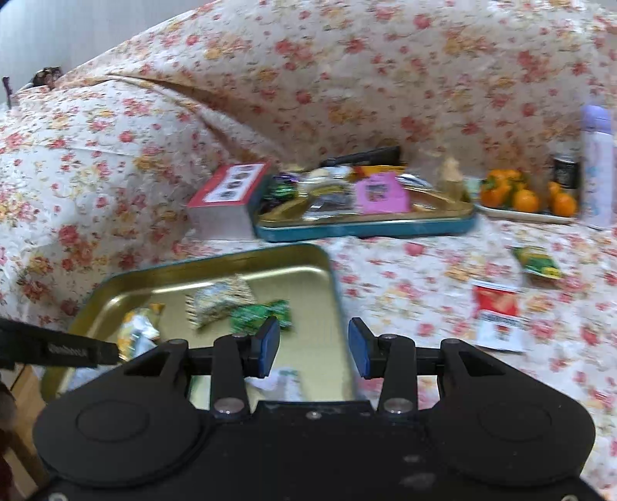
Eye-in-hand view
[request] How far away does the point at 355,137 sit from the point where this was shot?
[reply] About 48.2 cm.
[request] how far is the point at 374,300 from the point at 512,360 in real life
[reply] ~14.6 cm
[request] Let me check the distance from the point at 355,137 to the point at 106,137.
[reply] Somewhere around 41.6 cm.
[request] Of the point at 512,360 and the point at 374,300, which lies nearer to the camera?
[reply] The nearer one is the point at 512,360.
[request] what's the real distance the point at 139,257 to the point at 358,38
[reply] Close to 46.0 cm.
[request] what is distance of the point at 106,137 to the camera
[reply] The depth is 31.6 cm.
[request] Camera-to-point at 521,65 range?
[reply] Looks like 28.8 cm.
